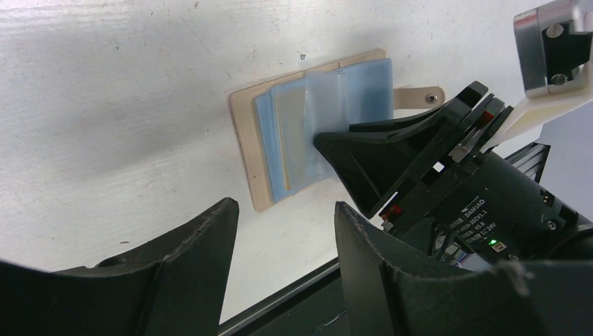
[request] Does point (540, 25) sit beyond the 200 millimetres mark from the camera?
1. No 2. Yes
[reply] 1
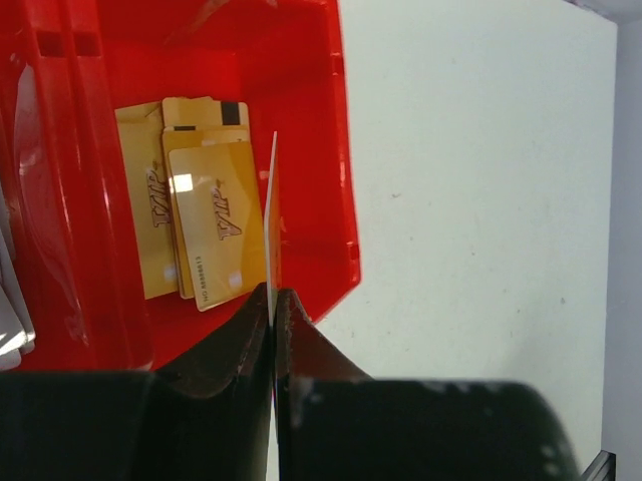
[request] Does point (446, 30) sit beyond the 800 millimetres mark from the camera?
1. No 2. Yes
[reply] 1
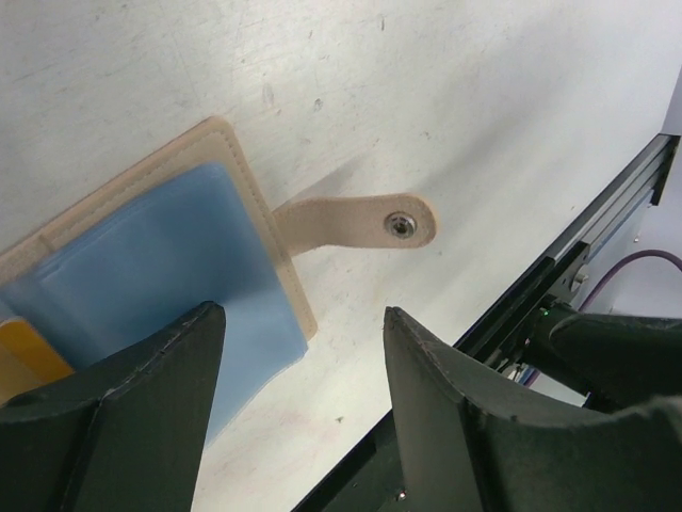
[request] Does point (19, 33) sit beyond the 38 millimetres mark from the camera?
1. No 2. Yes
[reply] 2
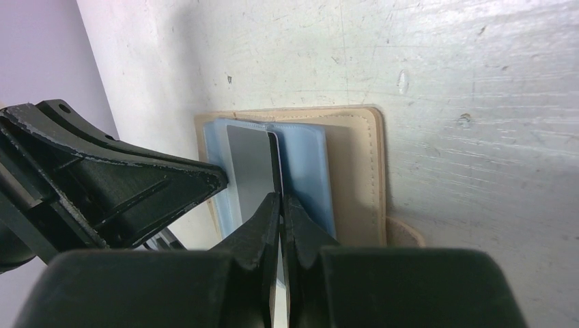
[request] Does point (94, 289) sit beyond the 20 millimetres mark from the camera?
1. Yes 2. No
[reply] 1
